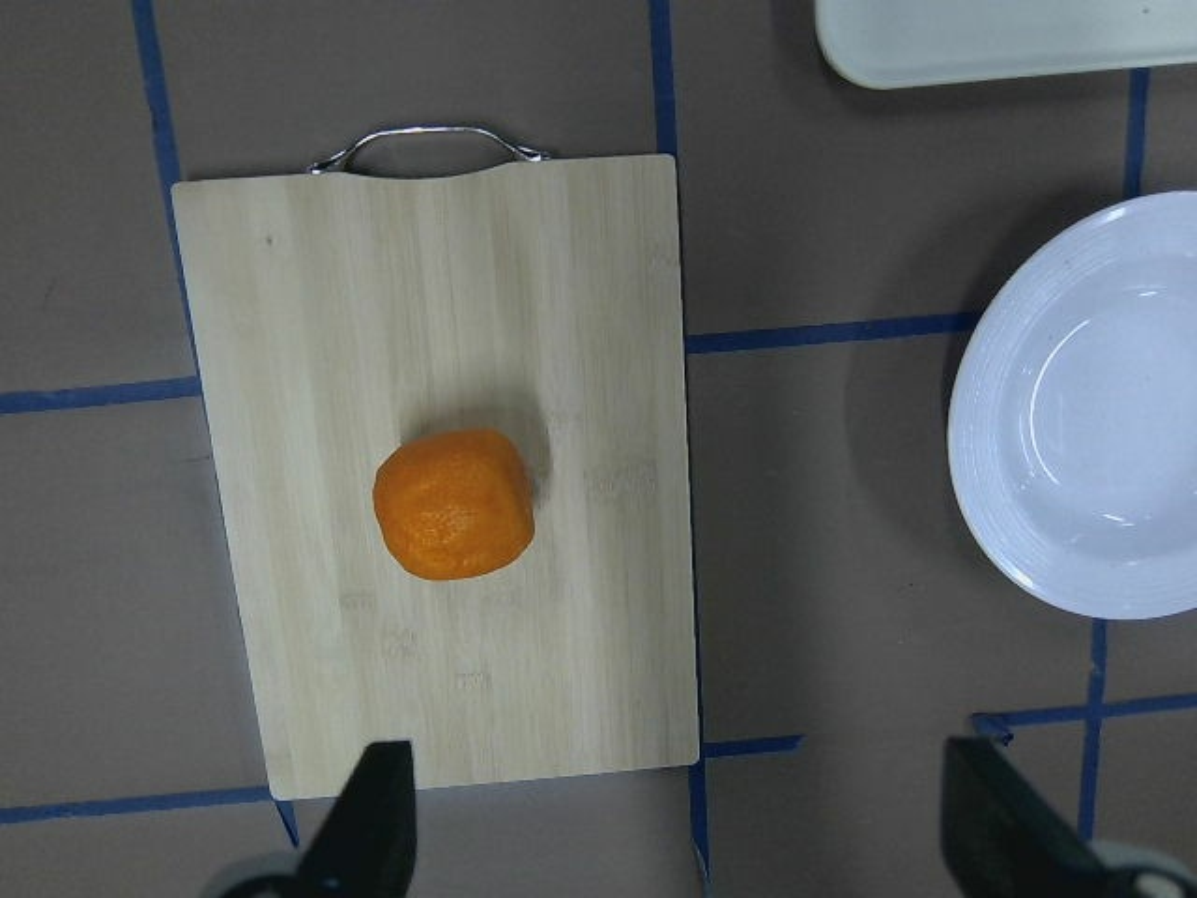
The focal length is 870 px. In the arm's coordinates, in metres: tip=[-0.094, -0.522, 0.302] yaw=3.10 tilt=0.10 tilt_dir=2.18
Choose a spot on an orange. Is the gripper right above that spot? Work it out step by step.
Orange: at (451, 491)
Where the gripper would land: (596, 454)
Error right in the image ≈ -0.068 m
Error up in the image ≈ -0.002 m
Image right, in the arm's axes = (cos(yaw), sin(yaw)) = (cos(3.10), sin(3.10)) = (-0.999, 0.042)
Image up, in the arm's axes = (-sin(yaw), cos(yaw)) = (-0.042, -0.999)
Move = error right × image right + error up × image up = -0.068 × (-0.999, 0.042) + (-0.002) × (-0.042, -0.999) = (0.068, -0.001) m
Target = tip + move = (-0.094, -0.522) + (0.068, -0.001) = (-0.026, -0.523) m
Length of the move = √(0.068² + (-0.001)²) = 0.068 m
Lined up (within 0.02 m)? 0.068 ≥ 0.02, so no
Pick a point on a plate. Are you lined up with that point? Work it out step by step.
Plate: at (1074, 397)
Where the gripper would land: (596, 454)
Error right in the image ≈ 0.256 m
Error up in the image ≈ 0.023 m
Image right, in the arm's axes = (cos(yaw), sin(yaw)) = (cos(3.10), sin(3.10)) = (-0.999, 0.042)
Image up, in the arm's axes = (-sin(yaw), cos(yaw)) = (-0.042, -0.999)
Move = error right × image right + error up × image up = 0.256 × (-0.999, 0.042) + 0.023 × (-0.042, -0.999) = (-0.257, -0.012) m
Target = tip + move = (-0.094, -0.522) + (-0.257, -0.012) = (-0.351, -0.534) m
Length of the move = √((-0.257)² + (-0.012)²) = 0.257 m
Lined up (within 0.02 m)? 0.257 ≥ 0.02, so no
